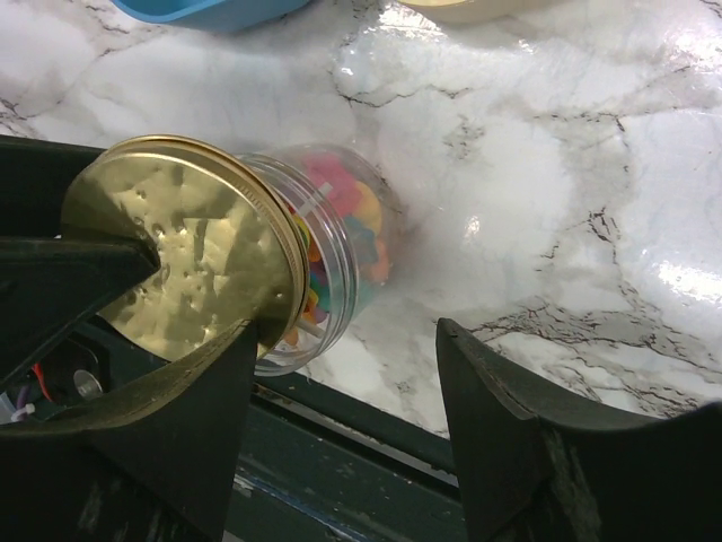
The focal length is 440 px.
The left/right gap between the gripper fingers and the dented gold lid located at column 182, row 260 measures 51 millimetres left.
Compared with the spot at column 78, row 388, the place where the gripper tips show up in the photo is higher.
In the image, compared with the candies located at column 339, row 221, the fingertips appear lower.
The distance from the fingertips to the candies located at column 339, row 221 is 37 millimetres.
